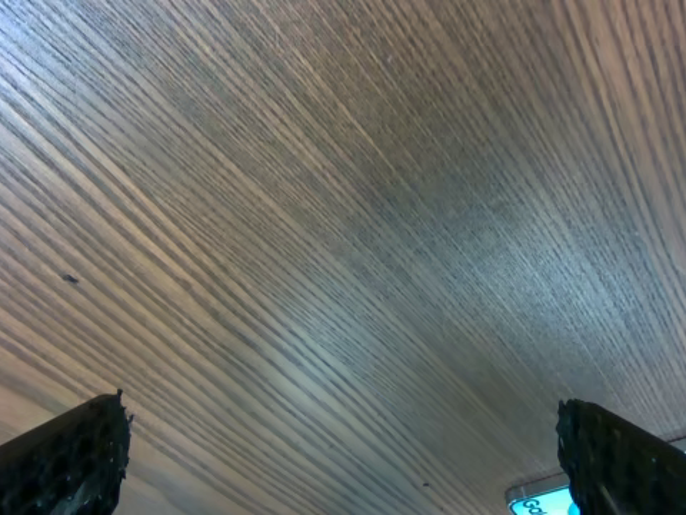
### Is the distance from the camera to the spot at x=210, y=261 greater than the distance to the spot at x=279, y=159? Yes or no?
Yes.

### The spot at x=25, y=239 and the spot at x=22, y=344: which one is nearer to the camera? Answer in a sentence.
From the camera's viewpoint, the closer of the spot at x=25, y=239 and the spot at x=22, y=344 is the spot at x=25, y=239.

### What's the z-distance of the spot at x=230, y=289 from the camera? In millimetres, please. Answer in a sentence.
Looking through the camera, the spot at x=230, y=289 is about 165 mm away.

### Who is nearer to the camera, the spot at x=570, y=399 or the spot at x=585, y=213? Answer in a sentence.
Of the spot at x=570, y=399 and the spot at x=585, y=213, the one in front from the camera's view is the spot at x=585, y=213.

